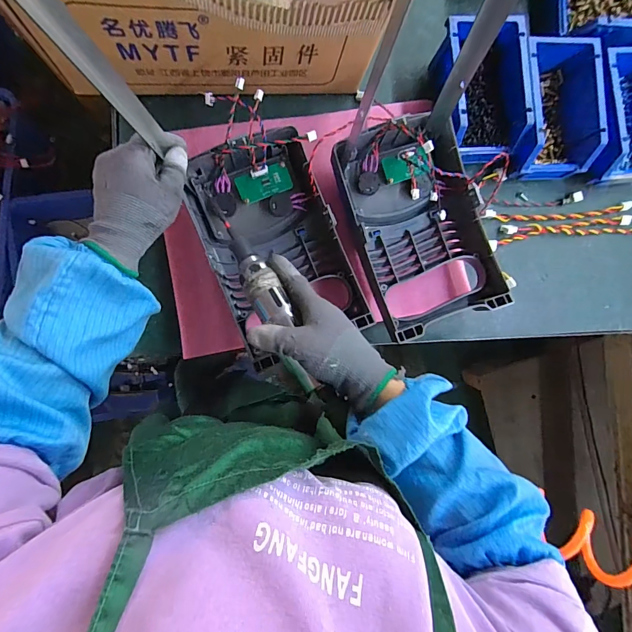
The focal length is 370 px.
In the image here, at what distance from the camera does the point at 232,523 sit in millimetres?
209

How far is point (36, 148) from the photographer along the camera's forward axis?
1010mm

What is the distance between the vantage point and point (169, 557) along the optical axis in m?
0.191

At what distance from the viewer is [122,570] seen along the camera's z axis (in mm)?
174

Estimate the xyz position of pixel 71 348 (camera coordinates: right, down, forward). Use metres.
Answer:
(-0.197, 0.026, 0.298)

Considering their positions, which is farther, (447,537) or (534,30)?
(534,30)

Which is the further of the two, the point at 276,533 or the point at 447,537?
the point at 447,537

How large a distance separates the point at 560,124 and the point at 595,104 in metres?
0.047

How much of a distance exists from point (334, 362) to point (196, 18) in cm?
35.4

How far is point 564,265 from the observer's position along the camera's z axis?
0.553 m

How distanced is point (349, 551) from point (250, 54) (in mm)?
479

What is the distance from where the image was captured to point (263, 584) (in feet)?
0.616

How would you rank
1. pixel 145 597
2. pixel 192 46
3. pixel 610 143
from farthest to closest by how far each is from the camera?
pixel 610 143, pixel 192 46, pixel 145 597

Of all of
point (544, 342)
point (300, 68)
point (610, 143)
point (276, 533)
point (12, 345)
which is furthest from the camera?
point (544, 342)

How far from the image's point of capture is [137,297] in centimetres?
33.6

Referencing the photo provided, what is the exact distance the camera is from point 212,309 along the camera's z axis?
1.547ft

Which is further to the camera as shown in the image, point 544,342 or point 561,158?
point 544,342

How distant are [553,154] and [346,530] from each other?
1.856ft

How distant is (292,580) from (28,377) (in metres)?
0.245

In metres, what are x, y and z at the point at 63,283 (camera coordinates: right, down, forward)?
(-0.203, -0.026, 0.297)

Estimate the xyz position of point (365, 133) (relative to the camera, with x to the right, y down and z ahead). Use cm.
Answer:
(6.0, -22.4, 45.7)

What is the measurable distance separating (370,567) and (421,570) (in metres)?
0.033

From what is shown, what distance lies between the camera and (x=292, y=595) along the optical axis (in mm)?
185
